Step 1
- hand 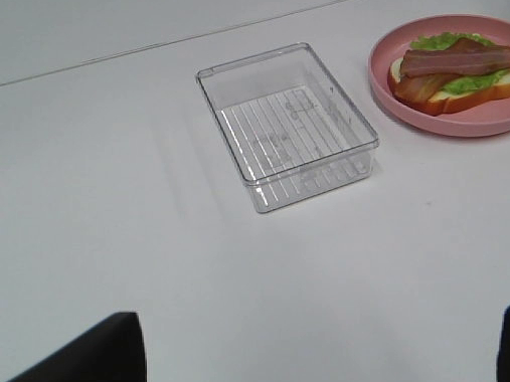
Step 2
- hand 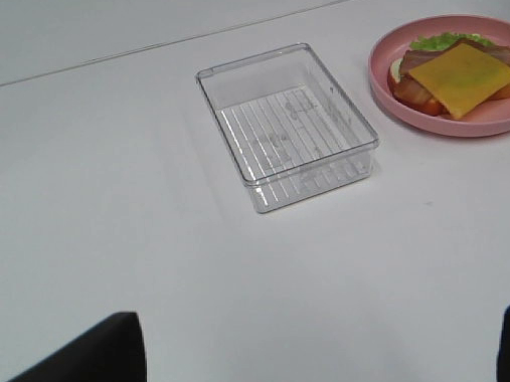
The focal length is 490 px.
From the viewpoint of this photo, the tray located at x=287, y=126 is 55.4 cm away.
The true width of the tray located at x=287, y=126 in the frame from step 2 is 13.6 cm.
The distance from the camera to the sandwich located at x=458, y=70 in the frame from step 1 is 54.7 cm.
